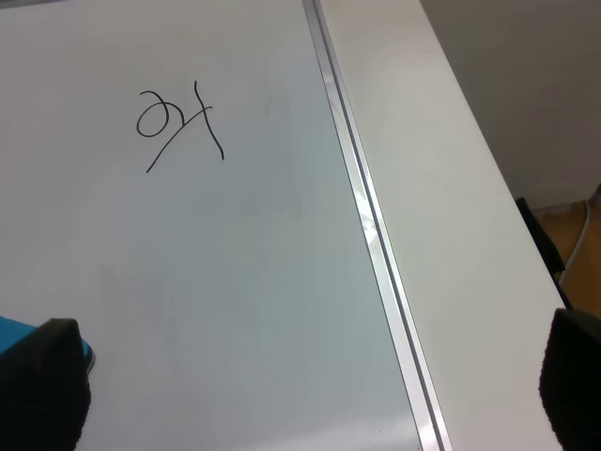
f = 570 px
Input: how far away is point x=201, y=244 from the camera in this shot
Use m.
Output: 0.470 metres, roughly.
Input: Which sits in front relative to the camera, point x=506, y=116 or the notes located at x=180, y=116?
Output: The notes located at x=180, y=116, I think.
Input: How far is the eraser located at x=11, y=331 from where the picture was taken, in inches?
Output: The depth is 16.1 inches.
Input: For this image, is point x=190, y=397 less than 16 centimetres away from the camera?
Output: No
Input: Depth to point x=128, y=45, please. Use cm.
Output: Looks like 62.7 centimetres.
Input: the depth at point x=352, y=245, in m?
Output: Around 0.469 metres.
